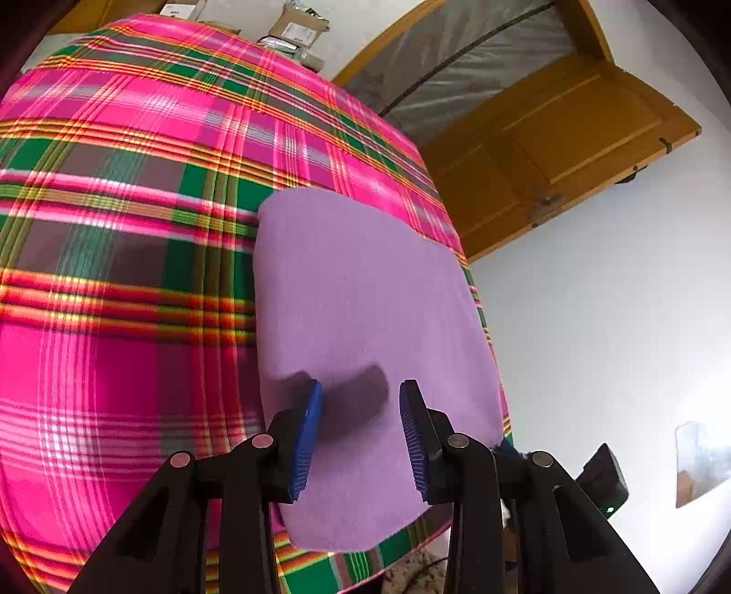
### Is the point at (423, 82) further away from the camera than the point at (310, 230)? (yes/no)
Yes.

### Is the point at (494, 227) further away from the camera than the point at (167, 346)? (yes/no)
Yes.

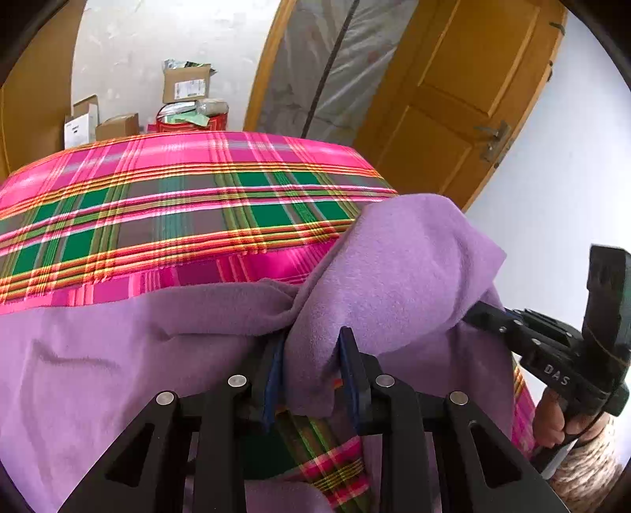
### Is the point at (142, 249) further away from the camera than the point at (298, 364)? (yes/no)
Yes.

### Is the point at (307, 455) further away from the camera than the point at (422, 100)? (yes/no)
No.

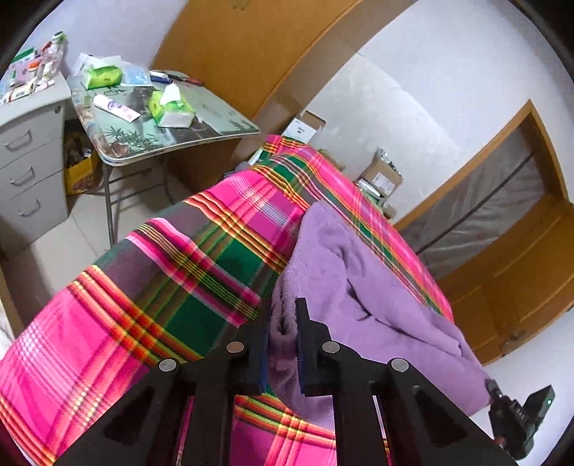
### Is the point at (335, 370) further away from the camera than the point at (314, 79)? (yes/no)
No.

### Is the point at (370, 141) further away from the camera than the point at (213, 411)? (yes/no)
Yes.

